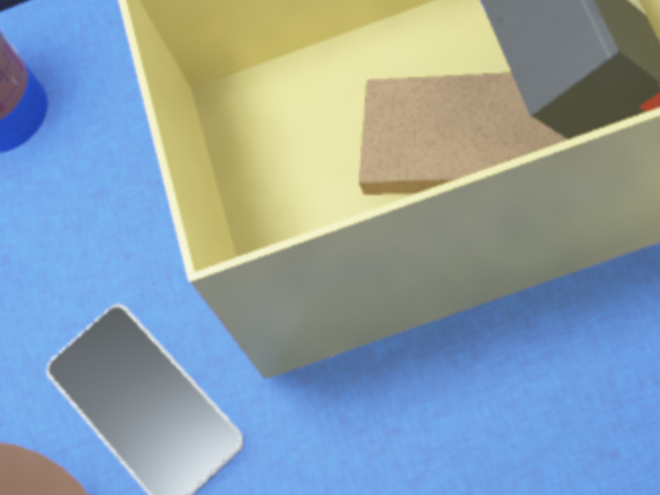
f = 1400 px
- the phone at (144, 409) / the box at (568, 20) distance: 39.5 cm
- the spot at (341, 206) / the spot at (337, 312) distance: 12.7 cm
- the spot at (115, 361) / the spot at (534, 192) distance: 34.0 cm
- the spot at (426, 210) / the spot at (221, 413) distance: 23.5 cm
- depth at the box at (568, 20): 90.3 cm
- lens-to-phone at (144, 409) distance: 99.1 cm
